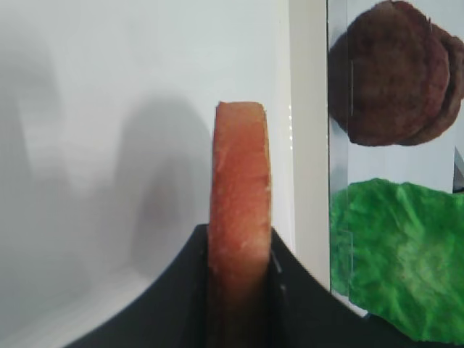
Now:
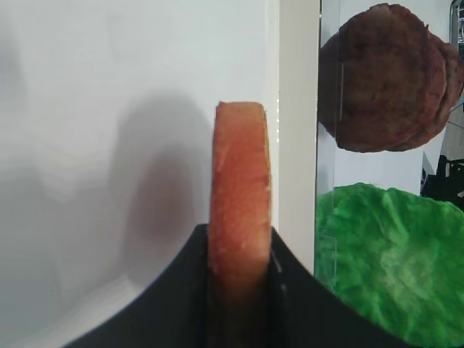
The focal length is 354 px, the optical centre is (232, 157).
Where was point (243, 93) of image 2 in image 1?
[252, 91]
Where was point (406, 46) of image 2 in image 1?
[409, 40]
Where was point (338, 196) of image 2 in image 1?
[354, 191]
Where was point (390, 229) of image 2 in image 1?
[405, 223]
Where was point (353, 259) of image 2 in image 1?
[371, 253]
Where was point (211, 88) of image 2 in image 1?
[220, 86]
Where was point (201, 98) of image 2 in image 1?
[211, 96]
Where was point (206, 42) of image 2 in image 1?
[215, 45]
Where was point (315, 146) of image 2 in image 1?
[327, 142]
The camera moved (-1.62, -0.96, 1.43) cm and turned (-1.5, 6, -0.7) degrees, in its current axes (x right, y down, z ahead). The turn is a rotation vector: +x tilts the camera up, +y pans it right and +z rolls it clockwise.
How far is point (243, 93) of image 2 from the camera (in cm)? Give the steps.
Match in image 1: (252, 91)
Lens distortion: small
Without the rotation = (252, 91) rotated by (1.5, -6, 0.7) degrees = (216, 81)
Parallax in x = 216 - 243 = -27 px
Pixels from centre = 216 - 232 = -16 px
Depth = (focal length * move right - pixels from centre * move ahead) / parallax = (354 * (-1.62) - (-16) * 1.43) / (-27) = (-573.48 - (-22.88)) / (-27) = -550.6 / (-27) = 20.4 cm
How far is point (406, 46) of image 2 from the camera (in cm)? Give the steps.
Match in image 1: (409, 40)
Lens distortion: small
Without the rotation = (409, 40) rotated by (1.5, -6, 0.7) degrees = (368, 37)
Parallax in x = 368 - 406 = -38 px
Pixels from centre = 368 - 232 = 136 px
Depth = (focal length * move right - pixels from centre * move ahead) / parallax = (354 * (-1.62) - 136 * 1.43) / (-38) = (-573.48 - 194.48) / (-38) = -767.96 / (-38) = 20.2 cm
